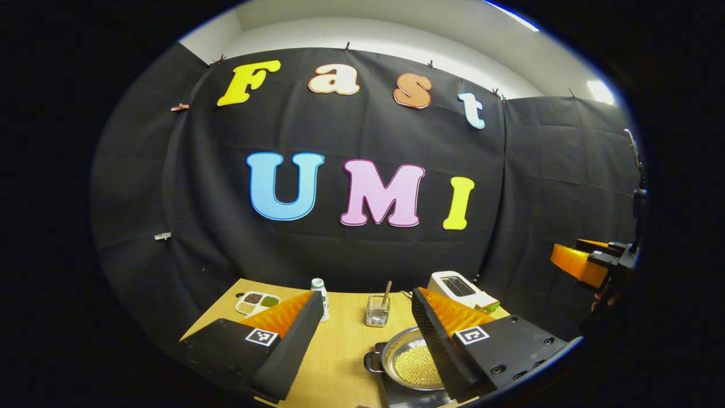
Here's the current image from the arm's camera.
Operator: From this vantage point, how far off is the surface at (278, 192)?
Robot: Close to 717mm.
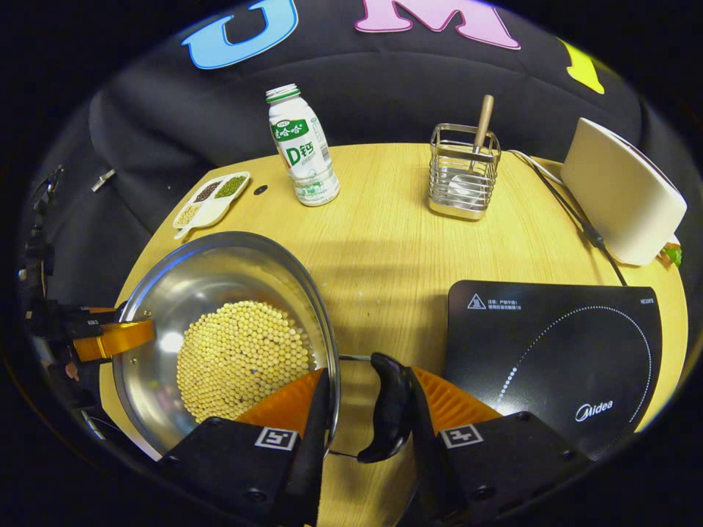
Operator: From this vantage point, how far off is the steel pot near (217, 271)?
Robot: Close to 211mm.
